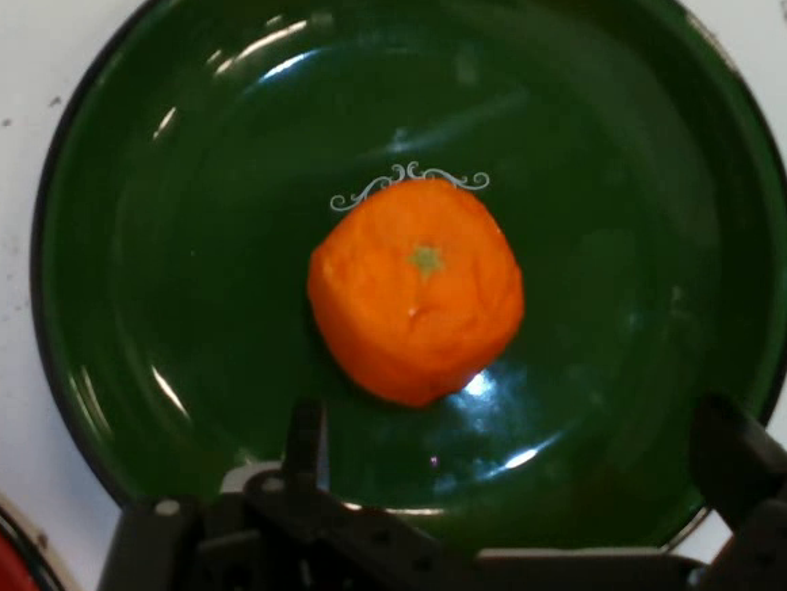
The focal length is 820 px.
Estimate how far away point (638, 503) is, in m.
0.23
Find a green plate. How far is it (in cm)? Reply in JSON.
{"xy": [277, 82], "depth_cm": 28.5}
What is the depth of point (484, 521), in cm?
24.4
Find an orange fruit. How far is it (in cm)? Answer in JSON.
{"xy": [415, 278], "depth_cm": 22.0}
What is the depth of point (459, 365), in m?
0.22
